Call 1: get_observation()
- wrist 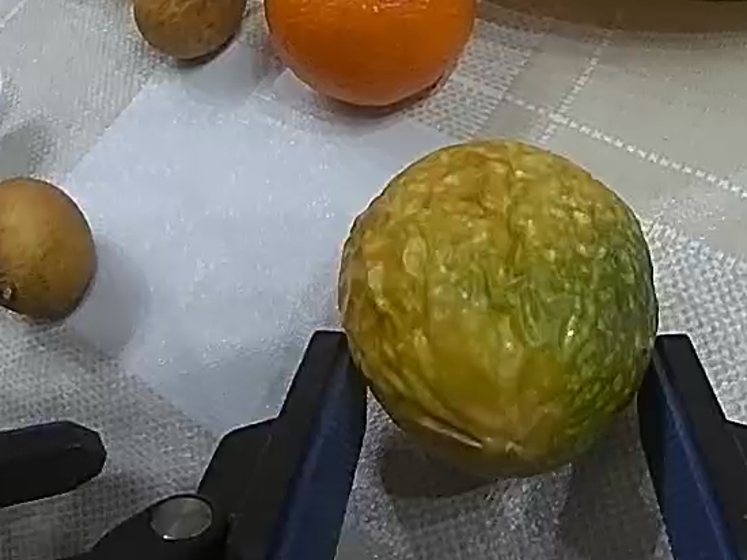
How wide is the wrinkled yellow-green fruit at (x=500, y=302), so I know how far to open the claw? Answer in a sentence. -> Side to side, the width of the wrinkled yellow-green fruit at (x=500, y=302) is about 4.4 centimeters.
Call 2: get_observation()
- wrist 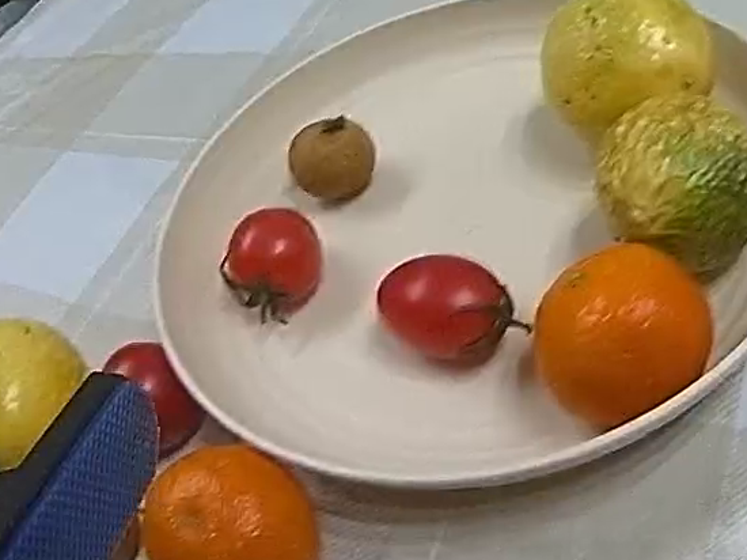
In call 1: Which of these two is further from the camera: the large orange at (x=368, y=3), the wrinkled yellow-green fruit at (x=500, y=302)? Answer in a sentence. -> Given the large orange at (x=368, y=3) and the wrinkled yellow-green fruit at (x=500, y=302), the farther one from the lens is the large orange.
